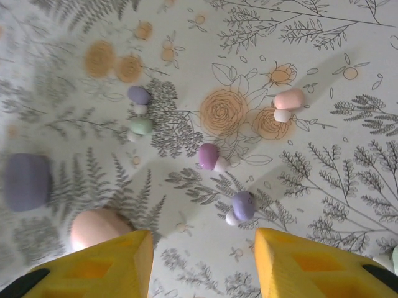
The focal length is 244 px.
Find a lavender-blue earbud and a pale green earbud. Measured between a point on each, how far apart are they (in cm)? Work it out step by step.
Lavender-blue earbud: at (242, 205), depth ≈ 17.8 cm
Pale green earbud: at (141, 127), depth ≈ 21.4 cm
Gap across the image ≈ 10.2 cm
Depth gap = 21.4 − 17.8 = 3.6 cm
Straight-line distance = √(gap across the image² + depth gap²) = √(10.2² + 3.6²) = 10.8 cm
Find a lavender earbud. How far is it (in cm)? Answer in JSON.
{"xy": [138, 94], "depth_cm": 21.8}
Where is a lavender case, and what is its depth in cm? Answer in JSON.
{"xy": [28, 181], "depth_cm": 23.6}
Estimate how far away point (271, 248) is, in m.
0.07
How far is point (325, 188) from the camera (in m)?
0.17
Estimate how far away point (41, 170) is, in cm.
24.8
